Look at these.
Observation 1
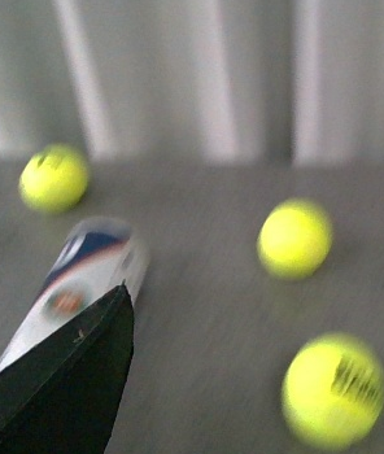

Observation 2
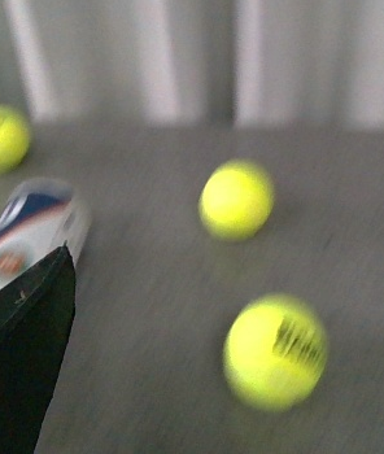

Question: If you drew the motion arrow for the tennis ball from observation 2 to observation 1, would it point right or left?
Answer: Right

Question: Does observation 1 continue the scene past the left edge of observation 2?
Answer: Yes

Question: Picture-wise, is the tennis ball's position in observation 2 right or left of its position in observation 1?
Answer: Left

